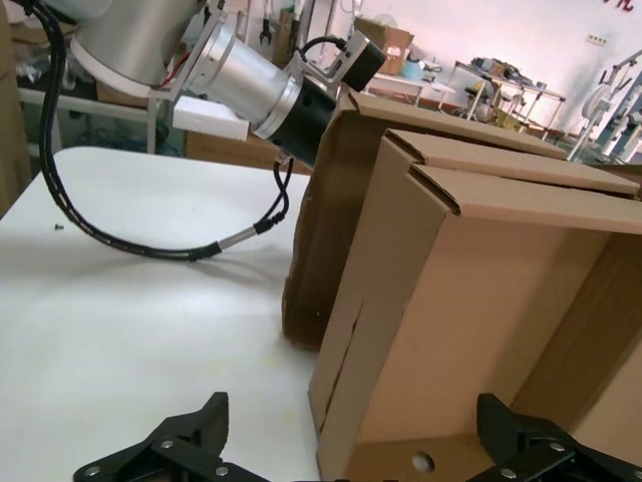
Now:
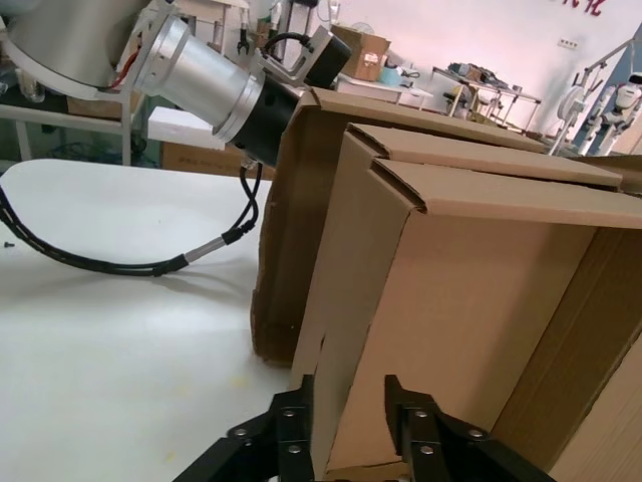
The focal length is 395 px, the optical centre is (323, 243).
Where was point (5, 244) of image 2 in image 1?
[55, 226]
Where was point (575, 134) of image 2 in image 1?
[599, 133]
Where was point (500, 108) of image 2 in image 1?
[522, 105]
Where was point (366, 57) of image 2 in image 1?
[389, 51]
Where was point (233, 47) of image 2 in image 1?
[255, 37]
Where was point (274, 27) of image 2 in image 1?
[297, 18]
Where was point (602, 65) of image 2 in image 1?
[631, 63]
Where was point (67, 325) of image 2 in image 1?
[114, 303]
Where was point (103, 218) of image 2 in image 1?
[141, 205]
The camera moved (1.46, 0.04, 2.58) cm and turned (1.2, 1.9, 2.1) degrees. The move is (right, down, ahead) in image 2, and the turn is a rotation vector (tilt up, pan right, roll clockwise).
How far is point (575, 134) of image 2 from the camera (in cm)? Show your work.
Match in image 1: (599, 133)
Lens distortion: small
Corrected for the turn = (599, 133) rotated by (-1.2, -1.9, -2.1) degrees = (575, 135)
Parallax in y = 135 - 134 = 1 px, too small to triangulate
Estimated depth: about 491.7 cm
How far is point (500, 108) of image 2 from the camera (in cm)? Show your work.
Match in image 1: (522, 105)
Lens distortion: small
Corrected for the turn = (522, 105) rotated by (-1.2, -1.9, -2.1) degrees = (500, 110)
Parallax in y = 110 - 108 = 2 px, too small to triangulate
Estimated depth: about 443.5 cm
